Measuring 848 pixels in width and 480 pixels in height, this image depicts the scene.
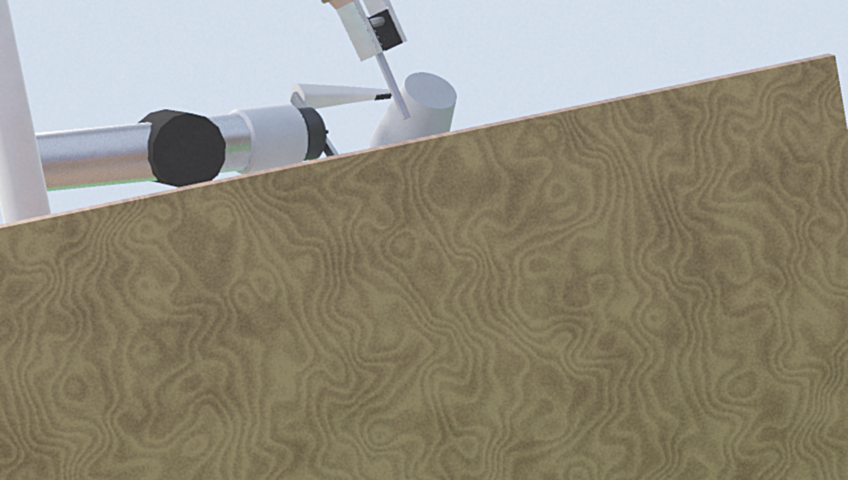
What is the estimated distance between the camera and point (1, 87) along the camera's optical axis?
2.851 metres

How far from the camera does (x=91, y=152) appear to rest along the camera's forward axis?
3.213 m

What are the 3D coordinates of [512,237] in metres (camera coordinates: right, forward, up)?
(0.070, 2.544, 0.002)

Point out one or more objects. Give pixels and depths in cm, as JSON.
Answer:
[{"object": "hex key", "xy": [389, 77], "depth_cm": 262.6}]

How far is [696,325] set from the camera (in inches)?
101.47

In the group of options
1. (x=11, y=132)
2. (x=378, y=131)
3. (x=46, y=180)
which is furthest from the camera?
(x=378, y=131)

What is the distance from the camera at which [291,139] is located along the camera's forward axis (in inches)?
129.62

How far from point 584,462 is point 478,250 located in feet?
0.638

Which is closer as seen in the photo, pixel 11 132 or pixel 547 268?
pixel 547 268

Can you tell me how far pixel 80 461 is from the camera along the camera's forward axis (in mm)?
2512

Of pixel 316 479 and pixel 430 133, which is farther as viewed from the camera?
pixel 430 133

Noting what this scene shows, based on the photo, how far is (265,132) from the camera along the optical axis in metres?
3.277

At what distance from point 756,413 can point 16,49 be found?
75.4 cm

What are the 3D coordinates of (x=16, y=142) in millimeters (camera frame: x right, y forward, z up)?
(-363, 2860, 87)

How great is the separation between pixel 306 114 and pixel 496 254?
2.654 feet

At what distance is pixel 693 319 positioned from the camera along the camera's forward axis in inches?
101.43

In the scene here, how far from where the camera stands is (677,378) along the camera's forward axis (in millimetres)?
2581

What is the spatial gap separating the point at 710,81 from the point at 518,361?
27.0 centimetres
